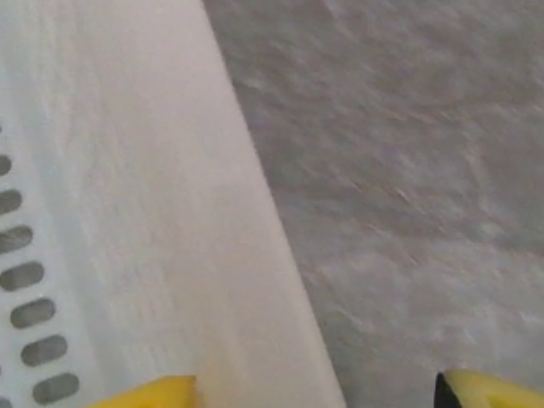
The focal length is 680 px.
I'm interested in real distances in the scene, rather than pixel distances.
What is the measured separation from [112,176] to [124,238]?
0.050ft

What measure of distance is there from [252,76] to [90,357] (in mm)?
81

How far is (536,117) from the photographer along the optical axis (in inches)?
7.31

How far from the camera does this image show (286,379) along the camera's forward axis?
0.094m

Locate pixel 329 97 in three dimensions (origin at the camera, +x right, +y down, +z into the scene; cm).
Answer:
(1.6, -2.9, 18.2)

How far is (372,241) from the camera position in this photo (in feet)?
0.586

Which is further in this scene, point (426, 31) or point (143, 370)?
point (426, 31)

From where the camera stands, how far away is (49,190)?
171mm

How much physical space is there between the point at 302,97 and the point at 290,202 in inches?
1.13

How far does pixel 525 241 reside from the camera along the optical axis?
18.1cm

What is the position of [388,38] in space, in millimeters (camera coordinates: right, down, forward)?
(33, -46, 185)

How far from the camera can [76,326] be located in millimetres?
167

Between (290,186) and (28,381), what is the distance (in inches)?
3.08

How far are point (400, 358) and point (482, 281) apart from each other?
30mm

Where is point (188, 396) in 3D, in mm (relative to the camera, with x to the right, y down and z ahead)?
(-10, 24, 86)

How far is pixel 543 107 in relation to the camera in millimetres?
186

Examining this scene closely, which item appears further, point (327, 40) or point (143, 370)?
point (327, 40)

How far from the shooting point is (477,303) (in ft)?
0.586

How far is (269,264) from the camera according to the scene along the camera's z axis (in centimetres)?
9.7

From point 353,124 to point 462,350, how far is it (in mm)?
66
